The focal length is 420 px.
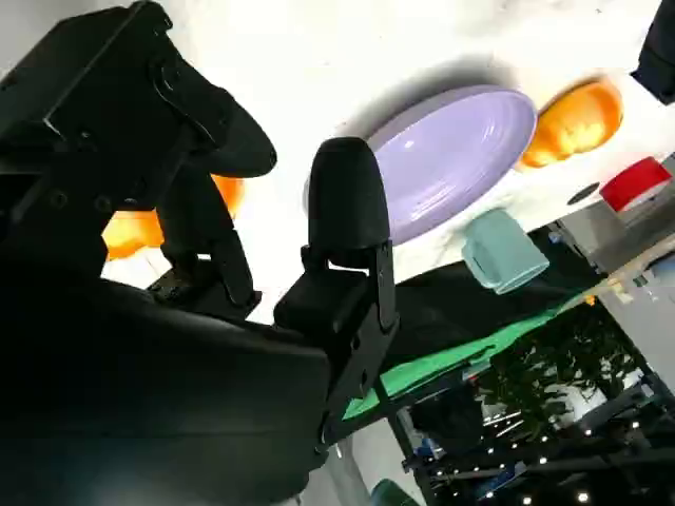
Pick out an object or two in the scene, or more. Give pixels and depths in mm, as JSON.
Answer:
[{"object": "plate", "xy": [454, 158], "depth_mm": 364}]

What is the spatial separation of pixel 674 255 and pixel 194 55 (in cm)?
256.7

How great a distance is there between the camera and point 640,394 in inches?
165.29

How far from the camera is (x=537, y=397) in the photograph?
3.914m

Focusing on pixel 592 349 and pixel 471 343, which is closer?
pixel 471 343

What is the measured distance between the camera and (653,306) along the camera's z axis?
2.290 m

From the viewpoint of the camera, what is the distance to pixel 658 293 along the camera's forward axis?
2.235 metres

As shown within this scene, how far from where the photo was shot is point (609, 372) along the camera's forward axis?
3726 millimetres

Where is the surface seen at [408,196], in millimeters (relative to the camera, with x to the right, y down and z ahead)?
(66, -56, 384)

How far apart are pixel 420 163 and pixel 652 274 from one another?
8.147ft

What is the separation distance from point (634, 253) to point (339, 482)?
1792mm

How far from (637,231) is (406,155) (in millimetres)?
2198

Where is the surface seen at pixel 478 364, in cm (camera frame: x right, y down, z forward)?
(48.8, 37.4, 143.5)

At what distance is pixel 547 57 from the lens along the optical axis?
305 mm

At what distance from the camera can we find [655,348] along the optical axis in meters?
2.398

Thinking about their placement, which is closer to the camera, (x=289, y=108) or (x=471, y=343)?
(x=289, y=108)

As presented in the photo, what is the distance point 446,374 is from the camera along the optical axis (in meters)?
1.309

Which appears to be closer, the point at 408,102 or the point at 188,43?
the point at 188,43
